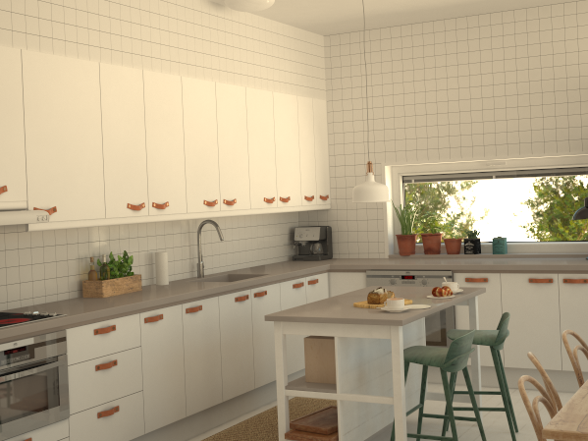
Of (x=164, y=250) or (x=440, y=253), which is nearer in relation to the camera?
(x=164, y=250)

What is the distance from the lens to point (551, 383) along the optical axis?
3336mm

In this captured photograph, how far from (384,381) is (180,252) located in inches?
76.6

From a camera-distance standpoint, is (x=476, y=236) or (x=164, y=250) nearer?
(x=164, y=250)

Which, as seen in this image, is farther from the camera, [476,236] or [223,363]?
[476,236]

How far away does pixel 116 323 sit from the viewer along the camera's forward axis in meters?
4.84

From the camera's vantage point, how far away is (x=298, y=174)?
23.6 ft

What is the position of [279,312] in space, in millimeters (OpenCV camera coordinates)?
(-80, 503, 4770)

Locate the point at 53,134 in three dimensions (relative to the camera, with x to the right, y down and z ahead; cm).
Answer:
(-131, -47, 475)

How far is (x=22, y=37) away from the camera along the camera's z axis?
4577 millimetres

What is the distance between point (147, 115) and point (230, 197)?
1051 millimetres

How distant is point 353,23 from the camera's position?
712 centimetres

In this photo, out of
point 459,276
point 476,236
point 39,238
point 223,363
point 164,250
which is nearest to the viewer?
point 39,238

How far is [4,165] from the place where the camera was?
4.45 meters

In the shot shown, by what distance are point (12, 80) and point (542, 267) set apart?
12.6ft

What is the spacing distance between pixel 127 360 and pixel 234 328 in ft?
3.61

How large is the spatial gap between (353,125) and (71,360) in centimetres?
379

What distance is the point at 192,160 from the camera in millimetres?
5881

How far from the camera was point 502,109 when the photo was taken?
6915 millimetres

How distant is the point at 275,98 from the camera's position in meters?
6.87

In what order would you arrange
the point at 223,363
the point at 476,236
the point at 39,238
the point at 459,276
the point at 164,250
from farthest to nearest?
the point at 476,236 → the point at 459,276 → the point at 164,250 → the point at 223,363 → the point at 39,238

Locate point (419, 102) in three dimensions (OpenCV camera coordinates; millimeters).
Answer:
(1052, -987, 7249)

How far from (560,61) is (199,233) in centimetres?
307
